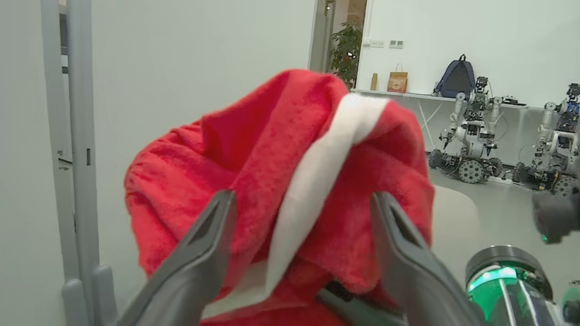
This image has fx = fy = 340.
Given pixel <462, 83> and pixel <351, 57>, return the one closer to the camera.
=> pixel <462, 83>
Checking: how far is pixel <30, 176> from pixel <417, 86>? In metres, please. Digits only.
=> 3.88
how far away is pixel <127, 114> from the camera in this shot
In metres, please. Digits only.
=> 0.72
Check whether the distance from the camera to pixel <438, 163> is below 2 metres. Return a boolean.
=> false
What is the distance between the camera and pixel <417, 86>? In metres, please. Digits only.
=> 3.85
